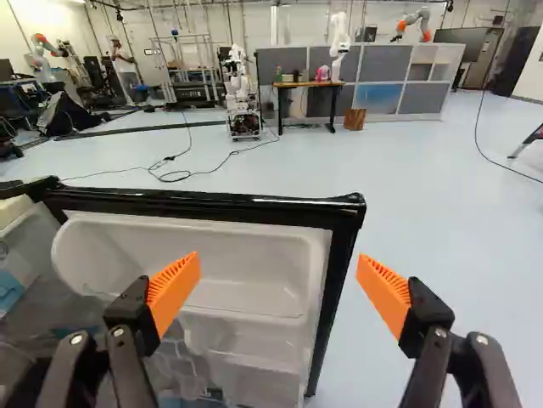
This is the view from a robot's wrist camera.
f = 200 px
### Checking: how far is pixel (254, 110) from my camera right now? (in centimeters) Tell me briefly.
The z-distance from the camera to pixel (254, 110) is 293.6cm.

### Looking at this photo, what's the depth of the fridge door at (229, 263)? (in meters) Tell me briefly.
The fridge door at (229, 263) is at a depth of 0.306m.

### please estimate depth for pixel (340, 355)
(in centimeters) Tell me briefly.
The estimated depth of pixel (340, 355) from the camera is 80.4cm.

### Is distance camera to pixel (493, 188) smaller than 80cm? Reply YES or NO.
NO.

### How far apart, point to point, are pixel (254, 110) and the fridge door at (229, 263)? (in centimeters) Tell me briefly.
Pixel (254, 110) and the fridge door at (229, 263) sit about 308.0cm from each other.

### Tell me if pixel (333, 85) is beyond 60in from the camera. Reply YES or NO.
YES.

